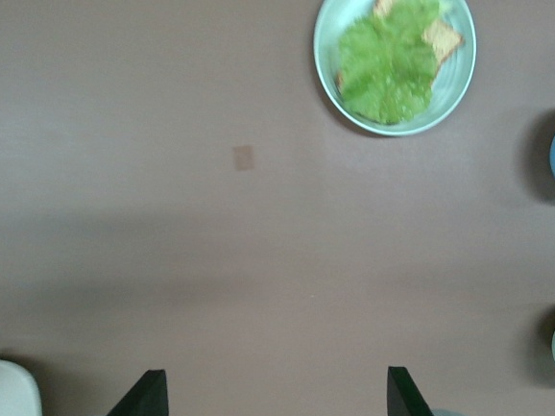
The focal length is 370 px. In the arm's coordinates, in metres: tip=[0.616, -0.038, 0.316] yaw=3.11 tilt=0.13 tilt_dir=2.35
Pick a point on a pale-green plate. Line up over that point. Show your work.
Pale-green plate: pixel (328, 58)
Spot straight below the gripper: (270, 238)
Error right in the picture ≈ 0.076 m
Error up in the picture ≈ 0.219 m
Picture right, in the arm's axes = (cos(yaw), sin(yaw)) = (cos(3.11), sin(3.11)) = (-1.000, 0.032)
Picture up, in the arm's axes = (-sin(yaw), cos(yaw)) = (-0.032, -1.000)
Move = error right × picture right + error up × picture up = 0.076 × (-1.000, 0.032) + 0.219 × (-0.032, -1.000) = (-0.083, -0.217) m
Target = tip + move = (0.616, -0.038) + (-0.083, -0.217) = (0.533, -0.255) m
Distance to move = √((-0.083)² + (-0.217)²) = 0.232 m
Already lined up (within 0.02 m)? 0.232 ≥ 0.02, so no
